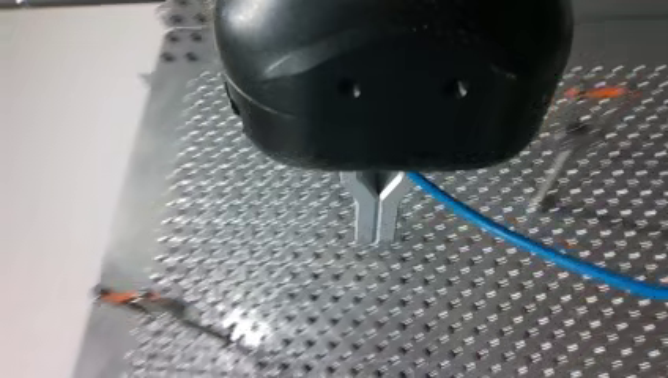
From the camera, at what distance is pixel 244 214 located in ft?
1.560

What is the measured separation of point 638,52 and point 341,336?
415 millimetres

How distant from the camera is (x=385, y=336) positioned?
40.8 centimetres

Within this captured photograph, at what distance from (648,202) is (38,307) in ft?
1.911

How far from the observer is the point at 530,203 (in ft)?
1.437

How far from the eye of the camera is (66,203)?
522mm

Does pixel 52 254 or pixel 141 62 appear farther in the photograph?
pixel 141 62

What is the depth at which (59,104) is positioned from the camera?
586mm

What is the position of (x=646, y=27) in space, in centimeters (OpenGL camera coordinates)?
(32.5, 18.1, -50.5)

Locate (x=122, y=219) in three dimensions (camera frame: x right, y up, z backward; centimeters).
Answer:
(-22.2, -2.1, -49.3)

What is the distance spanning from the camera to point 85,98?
0.585 meters

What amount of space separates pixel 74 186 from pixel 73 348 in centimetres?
17.7

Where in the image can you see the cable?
(534, 249)

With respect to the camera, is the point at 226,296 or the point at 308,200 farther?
the point at 308,200

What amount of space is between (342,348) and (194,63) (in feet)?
1.203

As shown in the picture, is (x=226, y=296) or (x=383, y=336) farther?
(x=226, y=296)

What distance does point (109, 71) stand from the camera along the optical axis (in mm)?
599

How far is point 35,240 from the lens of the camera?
1.667ft
